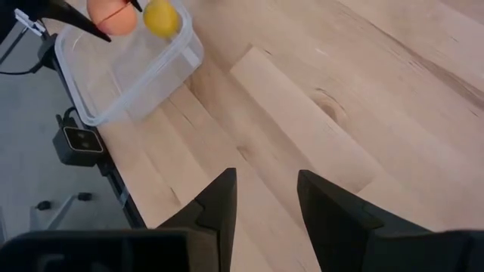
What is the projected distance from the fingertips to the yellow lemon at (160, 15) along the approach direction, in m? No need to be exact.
0.23 m
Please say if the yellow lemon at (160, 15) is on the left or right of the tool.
Left
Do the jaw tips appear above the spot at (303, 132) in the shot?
No
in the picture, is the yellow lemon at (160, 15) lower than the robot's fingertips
No
